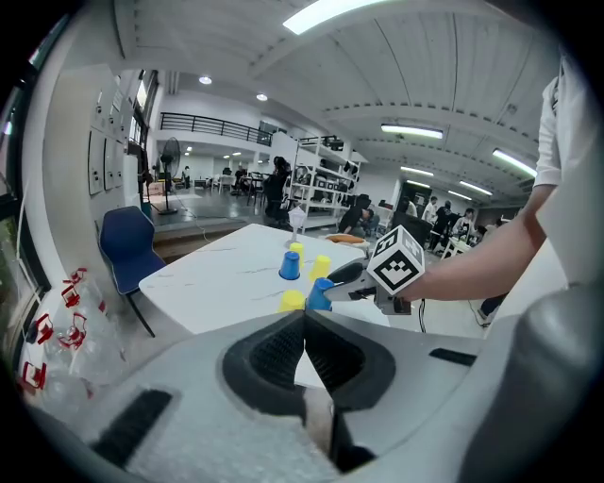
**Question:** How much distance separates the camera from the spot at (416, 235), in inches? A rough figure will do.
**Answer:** approximately 58in

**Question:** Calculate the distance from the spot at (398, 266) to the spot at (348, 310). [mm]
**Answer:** approximately 241mm

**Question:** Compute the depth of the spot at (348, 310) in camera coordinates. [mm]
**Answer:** approximately 367mm

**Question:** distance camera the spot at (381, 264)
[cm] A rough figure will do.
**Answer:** approximately 20cm

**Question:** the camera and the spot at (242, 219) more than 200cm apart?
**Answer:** yes

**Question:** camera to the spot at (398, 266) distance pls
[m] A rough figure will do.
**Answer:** approximately 0.19m

